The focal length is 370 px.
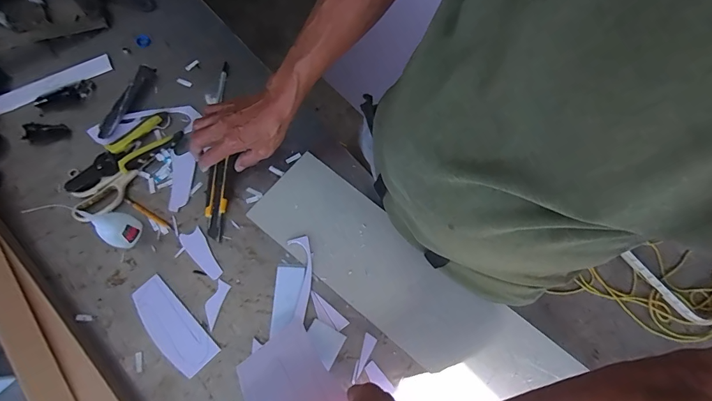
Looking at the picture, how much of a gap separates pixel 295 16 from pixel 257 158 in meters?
1.493

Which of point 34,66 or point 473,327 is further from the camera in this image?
point 34,66

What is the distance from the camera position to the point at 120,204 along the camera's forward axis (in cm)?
54.7

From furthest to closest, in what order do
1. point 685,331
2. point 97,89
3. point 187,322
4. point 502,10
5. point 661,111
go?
point 685,331 → point 97,89 → point 187,322 → point 502,10 → point 661,111

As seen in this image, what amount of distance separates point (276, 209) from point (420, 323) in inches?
10.45

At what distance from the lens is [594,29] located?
0.634 feet

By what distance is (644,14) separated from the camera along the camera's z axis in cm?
17.1

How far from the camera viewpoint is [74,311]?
1.638 ft

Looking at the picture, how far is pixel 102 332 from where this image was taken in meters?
0.497

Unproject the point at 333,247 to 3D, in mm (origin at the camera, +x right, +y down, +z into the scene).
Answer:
(-33, 68, 540)

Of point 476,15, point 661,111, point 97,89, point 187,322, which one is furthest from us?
point 97,89

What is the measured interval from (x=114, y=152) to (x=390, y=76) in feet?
2.509

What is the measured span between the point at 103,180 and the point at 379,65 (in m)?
0.783

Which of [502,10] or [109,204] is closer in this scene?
[502,10]

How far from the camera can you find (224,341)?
0.499 meters

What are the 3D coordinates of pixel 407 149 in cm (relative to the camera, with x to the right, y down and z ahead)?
(4.9, -4.9, 35.6)

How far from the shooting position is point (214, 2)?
1.558 meters

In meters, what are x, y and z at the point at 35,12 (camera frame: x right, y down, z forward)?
(-0.554, -0.325, 0.643)

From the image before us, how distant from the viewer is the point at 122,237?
1.656 ft

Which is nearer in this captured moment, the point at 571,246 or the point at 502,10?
the point at 502,10

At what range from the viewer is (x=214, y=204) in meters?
0.545

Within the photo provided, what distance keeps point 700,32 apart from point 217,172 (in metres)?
0.530

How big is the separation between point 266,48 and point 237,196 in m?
1.429
